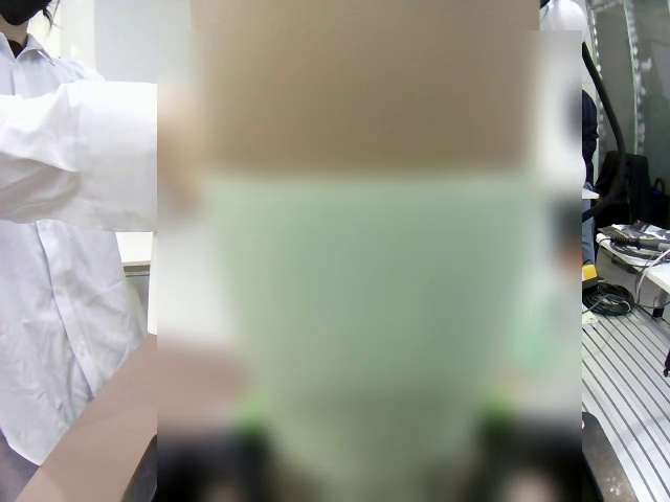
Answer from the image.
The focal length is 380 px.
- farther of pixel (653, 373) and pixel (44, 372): pixel (653, 373)
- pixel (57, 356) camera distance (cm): 47.0
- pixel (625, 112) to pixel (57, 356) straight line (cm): 410.0
